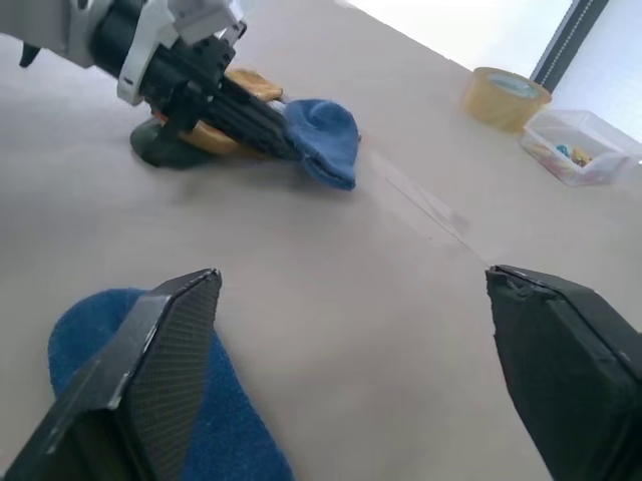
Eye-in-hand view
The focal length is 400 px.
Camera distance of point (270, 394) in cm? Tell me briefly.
Close to 21 cm.
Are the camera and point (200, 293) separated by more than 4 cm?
Yes
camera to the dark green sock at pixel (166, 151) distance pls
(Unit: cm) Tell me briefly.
Looks like 32 cm.
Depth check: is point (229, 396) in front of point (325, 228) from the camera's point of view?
Yes
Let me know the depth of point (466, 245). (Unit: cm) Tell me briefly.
About 34 cm from the camera.
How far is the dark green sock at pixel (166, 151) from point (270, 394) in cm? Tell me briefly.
Somewhere around 21 cm.
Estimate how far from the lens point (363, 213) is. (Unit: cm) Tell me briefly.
34 cm, roughly.
